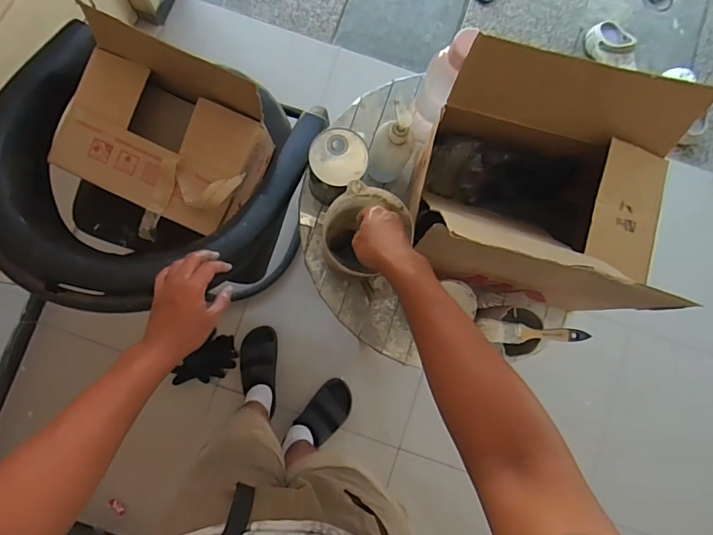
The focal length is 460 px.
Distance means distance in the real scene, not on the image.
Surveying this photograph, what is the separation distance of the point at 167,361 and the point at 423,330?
301 millimetres

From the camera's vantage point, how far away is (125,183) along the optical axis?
85.4 cm

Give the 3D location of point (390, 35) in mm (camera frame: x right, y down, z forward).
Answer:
(117, -834, 1665)

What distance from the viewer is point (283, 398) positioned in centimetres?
148.5

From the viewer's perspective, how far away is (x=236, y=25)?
161.6 centimetres

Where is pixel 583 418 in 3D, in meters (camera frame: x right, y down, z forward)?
(0.734, 0.490, 1.548)

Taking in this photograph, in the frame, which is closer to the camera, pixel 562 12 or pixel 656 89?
pixel 656 89

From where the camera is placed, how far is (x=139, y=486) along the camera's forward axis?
1339mm

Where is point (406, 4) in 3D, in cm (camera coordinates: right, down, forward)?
(17.3, -94.3, 166.6)

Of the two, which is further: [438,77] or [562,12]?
[562,12]

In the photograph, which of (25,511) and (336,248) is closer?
(25,511)

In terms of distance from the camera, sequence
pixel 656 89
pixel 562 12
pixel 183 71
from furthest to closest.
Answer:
1. pixel 562 12
2. pixel 183 71
3. pixel 656 89

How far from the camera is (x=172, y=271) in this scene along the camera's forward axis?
609 mm

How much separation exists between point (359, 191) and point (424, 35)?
3.989ft

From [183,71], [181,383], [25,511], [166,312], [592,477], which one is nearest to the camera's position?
[25,511]

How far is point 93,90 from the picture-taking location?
0.86m

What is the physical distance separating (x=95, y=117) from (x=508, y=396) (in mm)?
883

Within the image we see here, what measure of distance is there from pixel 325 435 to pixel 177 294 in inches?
37.39

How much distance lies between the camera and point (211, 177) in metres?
0.84

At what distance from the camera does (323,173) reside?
2.507 feet

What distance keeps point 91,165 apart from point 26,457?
0.65 m

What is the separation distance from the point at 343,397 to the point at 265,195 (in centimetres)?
79.7

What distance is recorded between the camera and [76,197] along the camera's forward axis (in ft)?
3.40
